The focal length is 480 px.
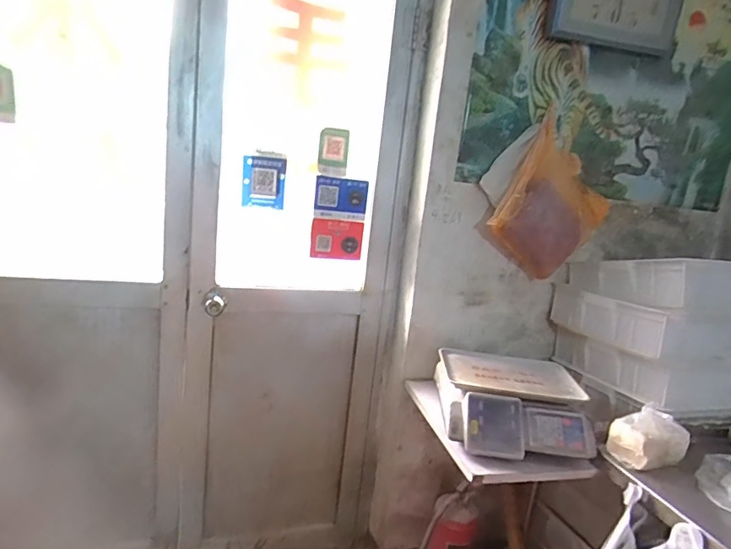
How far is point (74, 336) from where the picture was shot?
1281 millimetres

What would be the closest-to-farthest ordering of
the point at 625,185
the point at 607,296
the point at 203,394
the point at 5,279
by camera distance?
the point at 5,279 → the point at 607,296 → the point at 203,394 → the point at 625,185

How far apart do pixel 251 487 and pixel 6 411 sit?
0.721 m

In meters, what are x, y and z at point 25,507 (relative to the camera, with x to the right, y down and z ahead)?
(-0.948, 0.649, 1.346)

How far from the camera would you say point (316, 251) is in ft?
4.675

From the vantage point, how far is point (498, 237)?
1.439 m

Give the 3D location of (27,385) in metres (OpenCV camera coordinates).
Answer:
(-0.904, 0.297, 1.290)

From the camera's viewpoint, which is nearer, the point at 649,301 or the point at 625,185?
the point at 649,301

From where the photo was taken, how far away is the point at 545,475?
1093 millimetres

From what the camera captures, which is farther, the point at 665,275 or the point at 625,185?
the point at 625,185

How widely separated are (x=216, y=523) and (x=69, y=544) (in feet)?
1.331

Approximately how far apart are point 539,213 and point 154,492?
1.445m

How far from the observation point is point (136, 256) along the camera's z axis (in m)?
1.260

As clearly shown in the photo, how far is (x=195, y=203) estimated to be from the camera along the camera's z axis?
4.172ft

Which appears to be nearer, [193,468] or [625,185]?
[193,468]

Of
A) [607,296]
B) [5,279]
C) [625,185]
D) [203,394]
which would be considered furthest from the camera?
[625,185]

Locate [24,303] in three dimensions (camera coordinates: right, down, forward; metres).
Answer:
(-0.852, 0.073, 1.206)

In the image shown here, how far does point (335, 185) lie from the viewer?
1.382 m

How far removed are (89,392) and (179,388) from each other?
0.770ft

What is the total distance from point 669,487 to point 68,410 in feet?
4.947

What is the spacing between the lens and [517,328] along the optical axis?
5.089 ft

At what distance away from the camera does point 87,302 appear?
4.086 ft

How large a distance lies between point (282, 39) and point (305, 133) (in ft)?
0.798
